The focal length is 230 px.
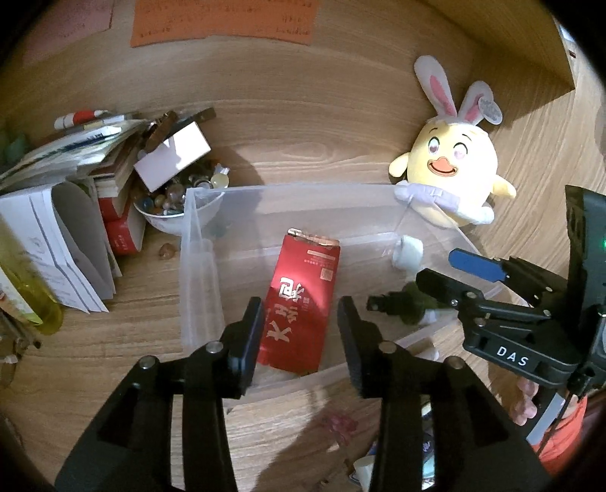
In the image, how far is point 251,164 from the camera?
0.293 meters

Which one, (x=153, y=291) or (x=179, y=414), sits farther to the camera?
(x=153, y=291)

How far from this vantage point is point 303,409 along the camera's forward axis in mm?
139

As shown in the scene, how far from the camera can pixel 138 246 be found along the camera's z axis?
197 millimetres

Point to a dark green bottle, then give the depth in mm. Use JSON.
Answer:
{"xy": [413, 307], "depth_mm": 185}

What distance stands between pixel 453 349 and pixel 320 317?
0.491 ft

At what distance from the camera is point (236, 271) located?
0.219 m

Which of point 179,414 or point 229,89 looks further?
point 229,89

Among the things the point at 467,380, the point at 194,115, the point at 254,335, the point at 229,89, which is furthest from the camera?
the point at 229,89

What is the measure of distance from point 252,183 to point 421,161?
255 mm

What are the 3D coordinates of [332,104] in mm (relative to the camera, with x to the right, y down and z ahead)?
(40, -189, 271)

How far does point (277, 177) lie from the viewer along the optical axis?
321 mm

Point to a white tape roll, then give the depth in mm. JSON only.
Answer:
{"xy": [407, 252], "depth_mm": 245}

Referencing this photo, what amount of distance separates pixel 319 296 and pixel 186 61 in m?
0.281

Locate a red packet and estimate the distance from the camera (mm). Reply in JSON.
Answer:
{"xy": [299, 299], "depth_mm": 193}

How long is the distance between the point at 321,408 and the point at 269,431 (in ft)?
0.138

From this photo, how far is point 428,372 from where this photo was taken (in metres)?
0.065

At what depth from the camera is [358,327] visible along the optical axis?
91 millimetres

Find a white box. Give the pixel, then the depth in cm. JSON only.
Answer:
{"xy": [172, 157], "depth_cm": 17.8}

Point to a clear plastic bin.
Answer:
(197, 242)

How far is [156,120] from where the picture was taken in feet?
0.652

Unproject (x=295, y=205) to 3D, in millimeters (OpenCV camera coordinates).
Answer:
(-6, -37, 219)
